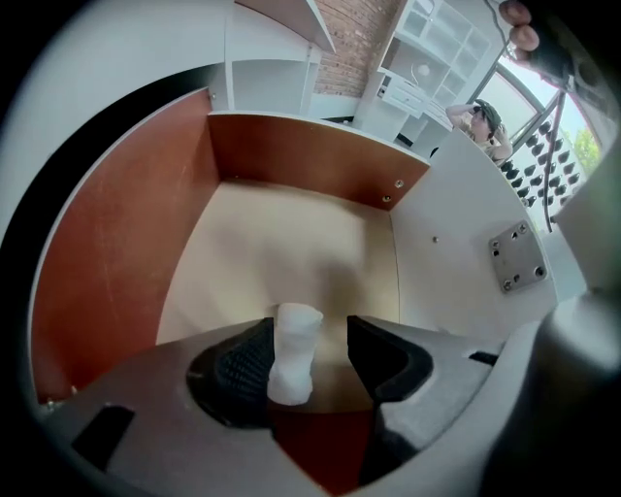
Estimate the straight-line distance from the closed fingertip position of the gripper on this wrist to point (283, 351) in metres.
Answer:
0.050

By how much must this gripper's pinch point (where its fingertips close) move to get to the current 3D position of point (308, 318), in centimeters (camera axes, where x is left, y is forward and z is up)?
(1.1, 1.2, -1.0)

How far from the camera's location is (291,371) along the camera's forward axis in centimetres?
10.2

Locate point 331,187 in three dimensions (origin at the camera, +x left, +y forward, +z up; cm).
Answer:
(-2.9, 20.3, 8.7)

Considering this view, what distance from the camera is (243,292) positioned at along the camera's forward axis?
0.460ft

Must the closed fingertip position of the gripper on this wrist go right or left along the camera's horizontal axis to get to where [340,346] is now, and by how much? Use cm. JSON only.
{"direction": "right", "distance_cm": 2.2}

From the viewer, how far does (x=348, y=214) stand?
208 mm

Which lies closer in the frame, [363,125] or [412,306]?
[412,306]

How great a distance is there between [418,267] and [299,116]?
0.698 feet

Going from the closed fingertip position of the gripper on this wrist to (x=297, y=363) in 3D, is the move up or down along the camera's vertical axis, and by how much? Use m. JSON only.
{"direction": "down", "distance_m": 0.046}

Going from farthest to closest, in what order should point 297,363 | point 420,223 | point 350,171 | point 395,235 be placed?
point 395,235
point 350,171
point 420,223
point 297,363

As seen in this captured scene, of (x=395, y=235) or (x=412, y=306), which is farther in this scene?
(x=395, y=235)

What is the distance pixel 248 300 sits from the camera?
0.138 metres

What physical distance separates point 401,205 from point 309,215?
0.462ft

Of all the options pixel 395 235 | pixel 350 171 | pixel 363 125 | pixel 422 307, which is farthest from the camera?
pixel 363 125

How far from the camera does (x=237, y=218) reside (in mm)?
172

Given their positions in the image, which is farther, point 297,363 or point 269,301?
point 269,301

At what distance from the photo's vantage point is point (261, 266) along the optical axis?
155 mm

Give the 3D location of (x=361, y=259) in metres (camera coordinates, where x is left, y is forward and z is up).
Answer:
(-0.064, 0.181, -0.016)

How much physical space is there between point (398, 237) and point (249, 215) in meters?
0.208

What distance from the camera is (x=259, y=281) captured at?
0.148 metres

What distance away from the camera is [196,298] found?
127 mm

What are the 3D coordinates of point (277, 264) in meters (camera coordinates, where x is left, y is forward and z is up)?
(0.037, 0.159, -0.019)

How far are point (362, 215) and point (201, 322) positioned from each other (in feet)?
0.804

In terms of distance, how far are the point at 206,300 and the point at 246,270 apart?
0.054 m

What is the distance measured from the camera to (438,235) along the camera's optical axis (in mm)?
125
